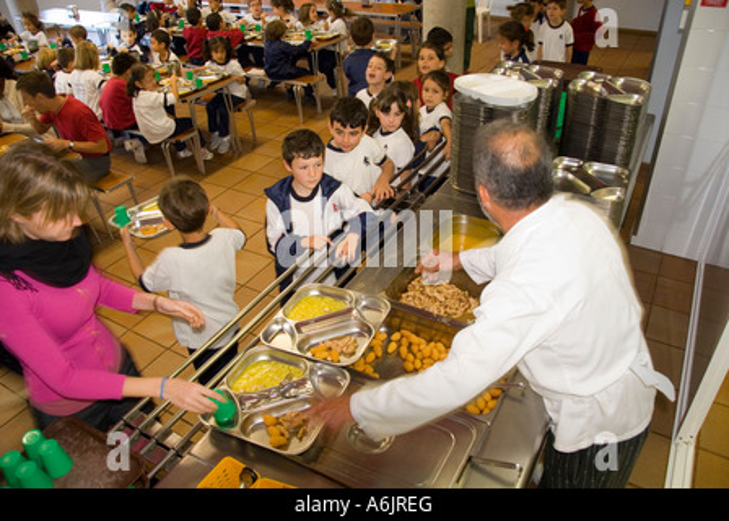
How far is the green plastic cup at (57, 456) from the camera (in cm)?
135.5
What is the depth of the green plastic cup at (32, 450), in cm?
135.0
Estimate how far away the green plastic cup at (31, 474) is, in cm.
128.1
